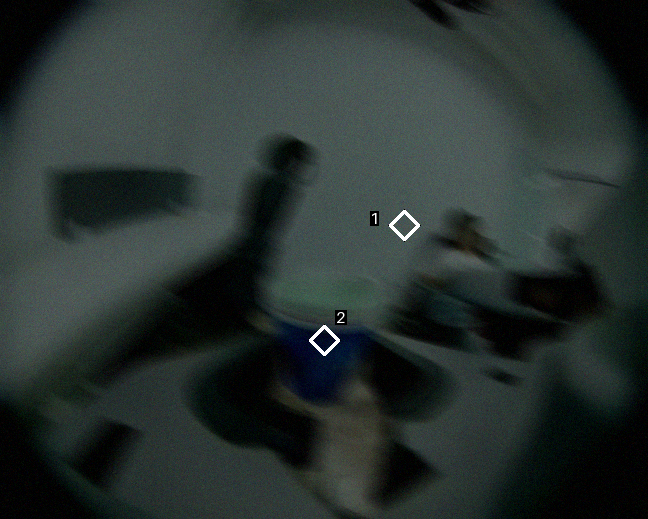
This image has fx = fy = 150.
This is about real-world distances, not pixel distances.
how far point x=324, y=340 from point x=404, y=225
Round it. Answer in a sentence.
The direct distance between point x=324, y=340 and point x=404, y=225 works out to 129cm.

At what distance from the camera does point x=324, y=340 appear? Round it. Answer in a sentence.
Along the camera's viewing axis, point x=324, y=340 is 8cm out.

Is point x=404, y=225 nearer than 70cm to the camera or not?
no

